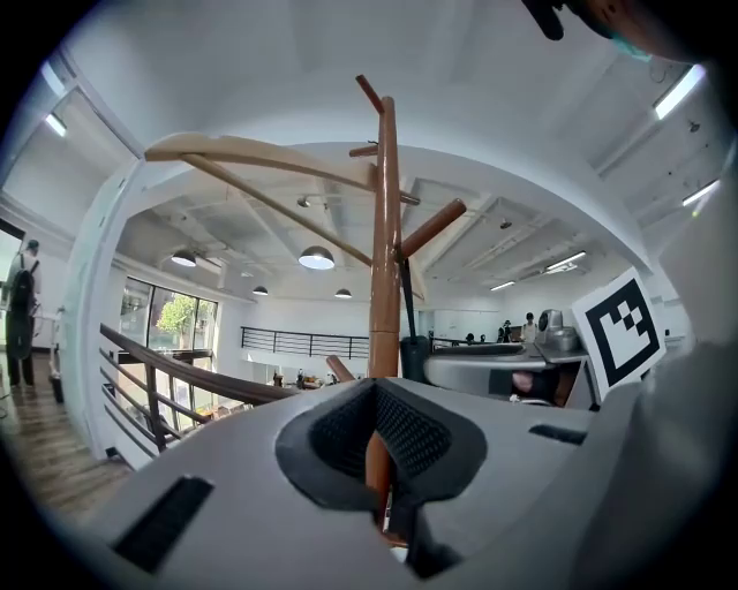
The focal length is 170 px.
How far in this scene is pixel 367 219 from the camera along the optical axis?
3.581 m

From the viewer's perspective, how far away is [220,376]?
585mm

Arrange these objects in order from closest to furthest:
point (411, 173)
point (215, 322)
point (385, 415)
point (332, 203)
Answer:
point (385, 415)
point (411, 173)
point (332, 203)
point (215, 322)

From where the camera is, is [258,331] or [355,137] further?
[258,331]

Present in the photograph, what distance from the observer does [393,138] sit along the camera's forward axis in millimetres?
235

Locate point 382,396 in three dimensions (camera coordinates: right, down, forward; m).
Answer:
(0.007, 0.061, 0.094)

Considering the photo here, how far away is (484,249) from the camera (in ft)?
12.778

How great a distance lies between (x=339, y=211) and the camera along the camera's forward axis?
3.309 meters

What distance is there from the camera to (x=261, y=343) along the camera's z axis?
5738 millimetres

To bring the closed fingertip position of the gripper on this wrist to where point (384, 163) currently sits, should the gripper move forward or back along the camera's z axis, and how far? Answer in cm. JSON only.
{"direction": "forward", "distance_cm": 10.7}

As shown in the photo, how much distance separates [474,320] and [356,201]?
5.292 meters

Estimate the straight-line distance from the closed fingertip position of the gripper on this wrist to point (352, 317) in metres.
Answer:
6.059

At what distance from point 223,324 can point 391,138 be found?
7.103m

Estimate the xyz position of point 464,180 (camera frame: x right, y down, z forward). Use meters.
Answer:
(0.600, -0.731, 0.923)

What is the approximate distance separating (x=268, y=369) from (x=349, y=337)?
3.359 meters

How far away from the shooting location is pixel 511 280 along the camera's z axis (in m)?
4.804

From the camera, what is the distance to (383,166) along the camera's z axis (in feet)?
0.708

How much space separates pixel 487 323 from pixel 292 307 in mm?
7018

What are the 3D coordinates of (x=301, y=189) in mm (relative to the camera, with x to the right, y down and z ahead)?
(-1161, -1762, 2565)

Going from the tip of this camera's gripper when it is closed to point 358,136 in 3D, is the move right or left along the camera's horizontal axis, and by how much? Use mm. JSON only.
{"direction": "left", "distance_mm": 77}

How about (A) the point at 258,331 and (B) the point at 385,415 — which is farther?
(A) the point at 258,331

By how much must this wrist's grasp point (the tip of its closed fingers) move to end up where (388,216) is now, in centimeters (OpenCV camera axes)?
(1.3, -14.6, 8.5)

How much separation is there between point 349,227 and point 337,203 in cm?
93.0

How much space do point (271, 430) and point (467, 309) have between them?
21.233ft

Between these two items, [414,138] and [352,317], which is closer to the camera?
[414,138]

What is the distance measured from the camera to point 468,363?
0.120 metres

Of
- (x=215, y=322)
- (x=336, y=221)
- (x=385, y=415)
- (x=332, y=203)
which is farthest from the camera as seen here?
(x=215, y=322)
